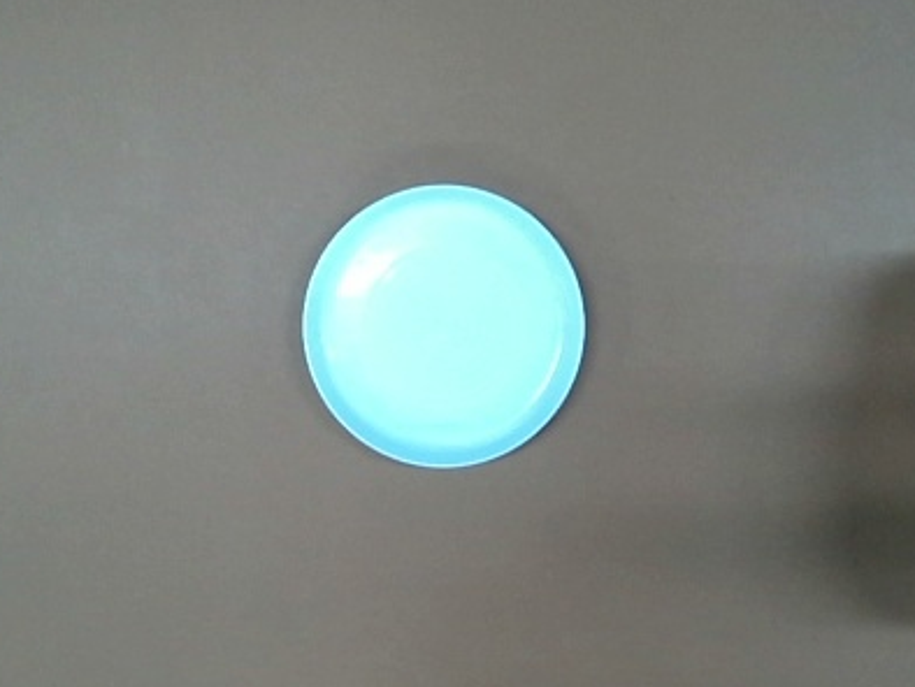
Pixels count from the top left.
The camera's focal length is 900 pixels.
How much is the width of the light blue plate? Answer: 18.4 centimetres
How far off is the light blue plate from whoever took this picture? Answer: 60.4 centimetres
